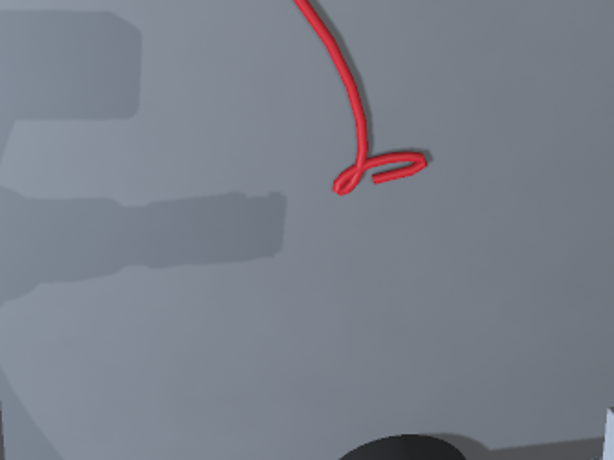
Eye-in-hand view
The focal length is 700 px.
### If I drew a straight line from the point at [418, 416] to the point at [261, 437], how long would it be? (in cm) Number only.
8.5

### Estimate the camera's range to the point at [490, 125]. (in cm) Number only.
29.2

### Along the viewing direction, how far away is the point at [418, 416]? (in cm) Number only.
38.2

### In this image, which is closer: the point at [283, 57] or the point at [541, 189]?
point at [283, 57]

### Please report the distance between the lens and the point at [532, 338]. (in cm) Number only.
36.2

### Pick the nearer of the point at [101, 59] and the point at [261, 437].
point at [101, 59]

